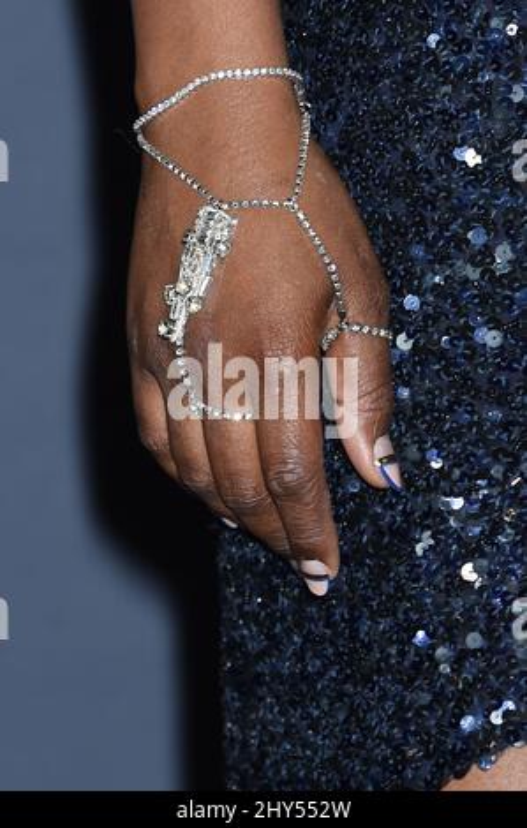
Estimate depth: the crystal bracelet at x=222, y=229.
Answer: 0.830 meters.
